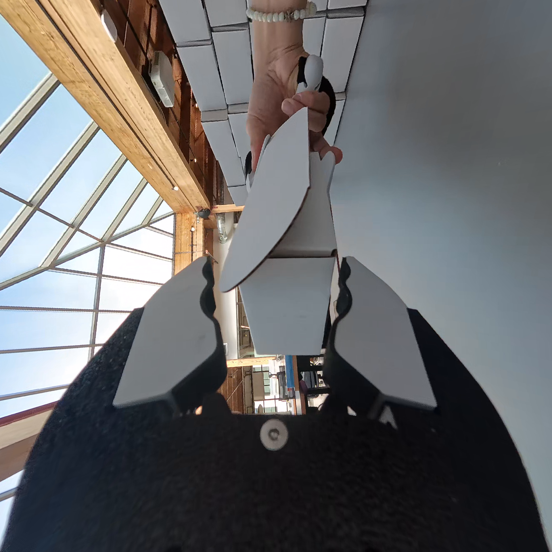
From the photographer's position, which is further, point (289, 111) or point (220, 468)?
point (289, 111)

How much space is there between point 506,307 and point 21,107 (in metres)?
5.864

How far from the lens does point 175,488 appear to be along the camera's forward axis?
0.137 ft

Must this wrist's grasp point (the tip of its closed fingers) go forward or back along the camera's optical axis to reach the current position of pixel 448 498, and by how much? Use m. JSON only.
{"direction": "back", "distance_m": 0.102}

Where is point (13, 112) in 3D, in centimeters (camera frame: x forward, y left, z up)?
(349.1, 395.1, 246.8)

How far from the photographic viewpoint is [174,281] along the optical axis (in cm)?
10.2

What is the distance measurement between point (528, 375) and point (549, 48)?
0.584 feet

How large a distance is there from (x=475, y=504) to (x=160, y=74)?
18.144 ft

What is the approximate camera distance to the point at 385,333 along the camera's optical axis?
0.255ft

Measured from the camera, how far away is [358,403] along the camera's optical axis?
67mm

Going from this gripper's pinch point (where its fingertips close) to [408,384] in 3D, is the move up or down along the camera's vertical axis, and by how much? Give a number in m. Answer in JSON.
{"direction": "down", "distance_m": 0.040}

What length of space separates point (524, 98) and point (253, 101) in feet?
0.775

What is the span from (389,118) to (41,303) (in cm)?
630.2

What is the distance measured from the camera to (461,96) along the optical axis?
17.4cm

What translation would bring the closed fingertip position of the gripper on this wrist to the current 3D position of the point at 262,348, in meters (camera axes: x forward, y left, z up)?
(0.042, 0.011, -0.069)

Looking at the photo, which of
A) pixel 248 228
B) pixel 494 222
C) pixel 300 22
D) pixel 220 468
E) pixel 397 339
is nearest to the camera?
pixel 220 468

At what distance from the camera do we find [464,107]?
0.563 ft

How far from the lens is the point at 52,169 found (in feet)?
13.843

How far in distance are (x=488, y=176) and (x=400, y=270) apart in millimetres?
135

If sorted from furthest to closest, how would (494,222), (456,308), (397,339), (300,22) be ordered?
(300,22) → (456,308) → (494,222) → (397,339)

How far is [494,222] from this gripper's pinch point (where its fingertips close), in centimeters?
14.9

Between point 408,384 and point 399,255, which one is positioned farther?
point 399,255

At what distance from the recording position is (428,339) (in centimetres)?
7.5

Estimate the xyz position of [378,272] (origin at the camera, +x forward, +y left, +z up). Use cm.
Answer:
(34.1, -15.0, 0.4)

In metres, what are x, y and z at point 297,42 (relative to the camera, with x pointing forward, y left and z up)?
(0.240, -0.023, 0.242)

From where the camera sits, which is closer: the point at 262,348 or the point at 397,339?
the point at 397,339

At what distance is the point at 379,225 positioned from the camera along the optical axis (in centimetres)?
32.4
